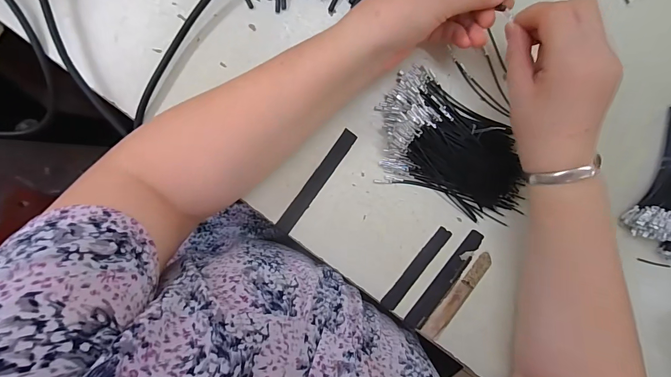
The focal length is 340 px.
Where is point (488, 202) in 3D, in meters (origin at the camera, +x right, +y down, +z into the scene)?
(0.150, 0.014, 0.332)

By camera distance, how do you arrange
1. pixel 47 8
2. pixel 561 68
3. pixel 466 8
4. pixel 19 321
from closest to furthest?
pixel 19 321
pixel 561 68
pixel 466 8
pixel 47 8

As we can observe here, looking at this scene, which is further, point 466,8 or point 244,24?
point 244,24

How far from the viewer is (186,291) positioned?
244 mm

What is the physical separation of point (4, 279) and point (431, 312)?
324mm

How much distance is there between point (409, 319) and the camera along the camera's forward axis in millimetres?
342

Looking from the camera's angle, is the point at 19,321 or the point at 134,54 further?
the point at 134,54

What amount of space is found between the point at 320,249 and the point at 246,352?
0.442 ft

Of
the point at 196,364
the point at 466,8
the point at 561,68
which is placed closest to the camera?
the point at 196,364

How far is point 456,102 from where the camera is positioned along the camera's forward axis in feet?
1.069

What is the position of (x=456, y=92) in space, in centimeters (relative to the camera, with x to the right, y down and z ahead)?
(11.7, -9.3, 32.9)

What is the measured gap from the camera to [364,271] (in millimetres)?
341

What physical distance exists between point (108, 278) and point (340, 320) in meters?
0.168

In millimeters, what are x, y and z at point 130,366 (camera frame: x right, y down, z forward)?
(-107, 93, 180)

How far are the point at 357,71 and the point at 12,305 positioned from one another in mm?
248

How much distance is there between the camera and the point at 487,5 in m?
0.271

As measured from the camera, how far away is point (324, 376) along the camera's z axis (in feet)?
0.785

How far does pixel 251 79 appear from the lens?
26.3 centimetres

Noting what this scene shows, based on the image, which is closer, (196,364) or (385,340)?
(196,364)

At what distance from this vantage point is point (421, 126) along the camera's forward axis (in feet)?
1.004

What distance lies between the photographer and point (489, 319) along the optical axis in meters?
0.349

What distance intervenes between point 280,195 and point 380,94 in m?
0.138
